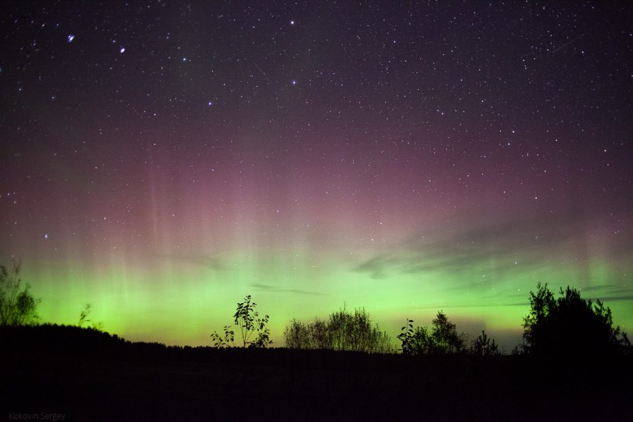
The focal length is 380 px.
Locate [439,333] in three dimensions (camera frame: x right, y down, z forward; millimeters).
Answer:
(8891, 8868, 27422)

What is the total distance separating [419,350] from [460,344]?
136 centimetres

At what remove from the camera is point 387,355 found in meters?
20.7

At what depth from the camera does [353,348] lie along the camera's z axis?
42781mm

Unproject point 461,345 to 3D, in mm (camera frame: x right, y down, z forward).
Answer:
(4656, 4309, 12156)

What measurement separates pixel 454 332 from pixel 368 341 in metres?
10.2

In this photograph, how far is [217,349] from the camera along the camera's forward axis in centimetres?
2867

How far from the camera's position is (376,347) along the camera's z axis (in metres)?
43.8

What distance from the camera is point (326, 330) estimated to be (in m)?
45.1

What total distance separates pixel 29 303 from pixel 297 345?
27.4m

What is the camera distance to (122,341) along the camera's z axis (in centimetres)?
3175

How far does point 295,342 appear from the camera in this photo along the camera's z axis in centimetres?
4222

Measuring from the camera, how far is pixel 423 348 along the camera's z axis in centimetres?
1287

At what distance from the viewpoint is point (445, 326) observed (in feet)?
139

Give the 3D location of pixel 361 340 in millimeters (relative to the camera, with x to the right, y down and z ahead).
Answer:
(5327, 15148, 44375)
